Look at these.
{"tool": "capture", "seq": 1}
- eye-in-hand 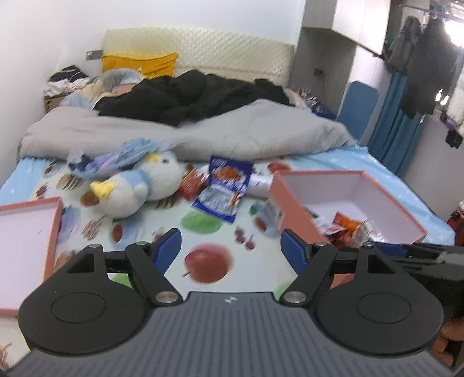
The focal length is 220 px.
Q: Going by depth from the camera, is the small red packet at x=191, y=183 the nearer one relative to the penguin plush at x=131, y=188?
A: no
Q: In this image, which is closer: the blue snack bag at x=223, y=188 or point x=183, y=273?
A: point x=183, y=273
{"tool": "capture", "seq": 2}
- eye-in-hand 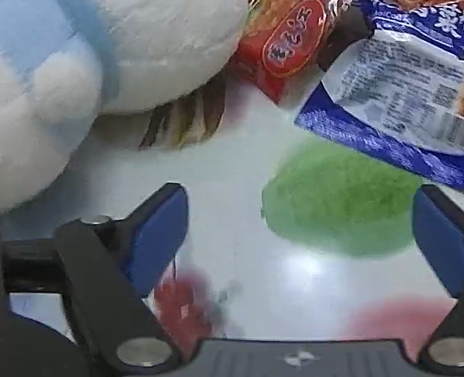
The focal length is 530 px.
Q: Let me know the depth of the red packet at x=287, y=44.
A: 31.5cm
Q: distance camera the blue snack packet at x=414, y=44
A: 28.8cm
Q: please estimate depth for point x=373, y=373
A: 6.1cm
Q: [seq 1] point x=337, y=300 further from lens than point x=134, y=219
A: no
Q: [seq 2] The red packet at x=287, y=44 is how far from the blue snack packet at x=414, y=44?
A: 7.8cm
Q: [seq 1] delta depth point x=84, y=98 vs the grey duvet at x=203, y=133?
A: 27.8cm
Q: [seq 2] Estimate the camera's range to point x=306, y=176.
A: 29.7cm
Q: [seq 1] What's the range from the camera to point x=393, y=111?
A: 194.3cm
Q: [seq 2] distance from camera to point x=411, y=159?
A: 30.0cm
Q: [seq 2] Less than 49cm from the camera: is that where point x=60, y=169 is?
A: yes
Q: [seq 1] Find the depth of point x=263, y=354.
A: 3.8cm
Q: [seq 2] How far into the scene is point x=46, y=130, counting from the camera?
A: 22.7cm
